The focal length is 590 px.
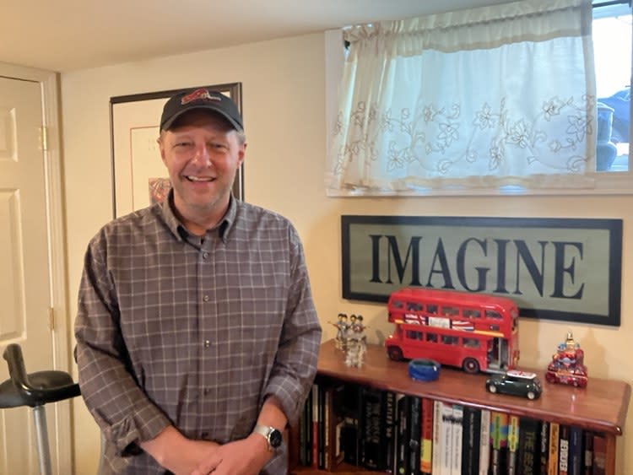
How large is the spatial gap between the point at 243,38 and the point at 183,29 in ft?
0.76

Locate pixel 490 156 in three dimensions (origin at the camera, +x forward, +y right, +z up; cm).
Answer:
(173, 51, 24)

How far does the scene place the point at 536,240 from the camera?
172cm

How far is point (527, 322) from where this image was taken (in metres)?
1.75

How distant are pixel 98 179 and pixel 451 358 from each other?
1816 millimetres

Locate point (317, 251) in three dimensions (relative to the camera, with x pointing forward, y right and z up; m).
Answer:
(2.13, 0.00, -0.05)

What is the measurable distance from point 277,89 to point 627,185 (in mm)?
1213

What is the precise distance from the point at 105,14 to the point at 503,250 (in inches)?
55.5

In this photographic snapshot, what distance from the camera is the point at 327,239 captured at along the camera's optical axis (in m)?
2.11

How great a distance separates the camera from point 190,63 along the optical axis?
236 centimetres

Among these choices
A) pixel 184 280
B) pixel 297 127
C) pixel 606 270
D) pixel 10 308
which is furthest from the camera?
pixel 10 308

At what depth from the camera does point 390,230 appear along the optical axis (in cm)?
196

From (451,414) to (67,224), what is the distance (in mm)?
2078

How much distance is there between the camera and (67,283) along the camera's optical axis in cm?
284

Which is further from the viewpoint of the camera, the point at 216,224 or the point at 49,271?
the point at 49,271

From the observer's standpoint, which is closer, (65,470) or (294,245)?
(294,245)

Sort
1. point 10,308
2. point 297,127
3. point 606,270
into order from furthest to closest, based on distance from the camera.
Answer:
1. point 10,308
2. point 297,127
3. point 606,270

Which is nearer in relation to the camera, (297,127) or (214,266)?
(214,266)

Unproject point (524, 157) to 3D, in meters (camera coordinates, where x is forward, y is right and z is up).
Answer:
(1.68, 0.59, 0.23)

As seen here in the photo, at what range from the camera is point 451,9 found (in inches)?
69.1

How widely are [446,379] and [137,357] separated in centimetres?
82

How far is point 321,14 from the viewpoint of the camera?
6.04 feet

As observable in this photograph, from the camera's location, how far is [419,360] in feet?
5.45
